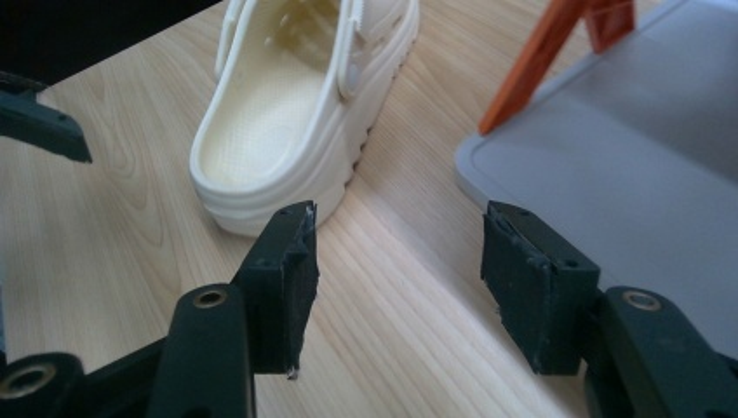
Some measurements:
What's the straight distance from the point at <688, 230> over to the point at <93, 232>? (Unit: inches) Just the number. Answer: 13.9
Say the depth of the point at <315, 338>. (Unit: inches) Just the number. Answer: 7.6
Of the point at <496, 80> and the point at <206, 272>, which is a longer way from the camera? Answer: point at <496, 80>
Does the point at <63, 232> fall at a range of less than 30 in from the camera? Yes or no? Answer: Yes.
How far does the point at <688, 230> lie from the point of view of this shot? (Unit: inches) Just the number. Answer: 7.3
Find the distance between the point at <93, 232> and the camera. (Unit: inches) Just the number. Answer: 10.1
Could you estimate how far the point at <176, 215> is from the camera? (Unit: inches) Just the number. Answer: 10.0
